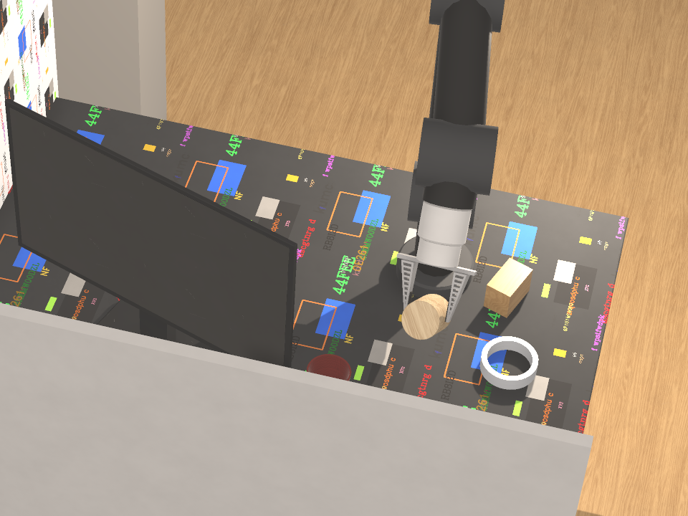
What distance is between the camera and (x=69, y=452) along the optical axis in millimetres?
2988

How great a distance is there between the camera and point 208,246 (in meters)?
3.160

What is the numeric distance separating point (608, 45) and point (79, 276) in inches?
79.02

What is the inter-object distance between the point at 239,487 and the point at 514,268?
0.805m

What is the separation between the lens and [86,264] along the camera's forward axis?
3.380 m

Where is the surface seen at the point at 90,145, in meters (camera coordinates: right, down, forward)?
(-0.385, -0.171, 3.163)

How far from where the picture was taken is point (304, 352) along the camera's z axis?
3.471 m

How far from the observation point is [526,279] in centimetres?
354.4

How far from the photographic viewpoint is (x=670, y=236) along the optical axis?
15.109 ft

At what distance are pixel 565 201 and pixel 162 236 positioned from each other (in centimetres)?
164.9

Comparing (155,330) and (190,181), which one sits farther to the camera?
(190,181)

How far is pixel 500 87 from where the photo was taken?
4.902 metres

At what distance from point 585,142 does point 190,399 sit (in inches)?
84.92

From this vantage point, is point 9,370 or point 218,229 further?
point 218,229

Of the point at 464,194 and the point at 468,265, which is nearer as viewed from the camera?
the point at 464,194

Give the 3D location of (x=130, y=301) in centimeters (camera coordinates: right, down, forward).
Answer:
(-34.6, 7.0, 337.7)

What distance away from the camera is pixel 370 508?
9.542 feet
